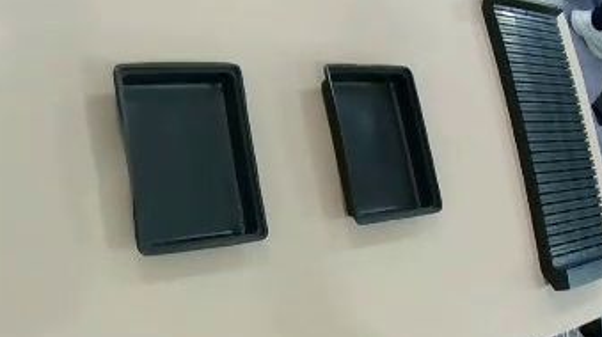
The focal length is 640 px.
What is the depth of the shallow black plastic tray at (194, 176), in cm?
66.6
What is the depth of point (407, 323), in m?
0.760
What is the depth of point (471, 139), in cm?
85.0
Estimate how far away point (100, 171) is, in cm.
60.9
